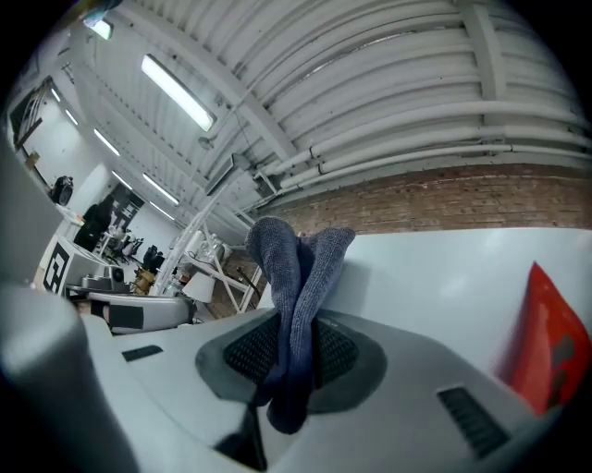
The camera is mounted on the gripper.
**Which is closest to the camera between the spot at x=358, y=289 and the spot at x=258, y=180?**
the spot at x=358, y=289

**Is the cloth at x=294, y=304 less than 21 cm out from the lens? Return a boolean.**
true

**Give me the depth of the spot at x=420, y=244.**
9.0 cm

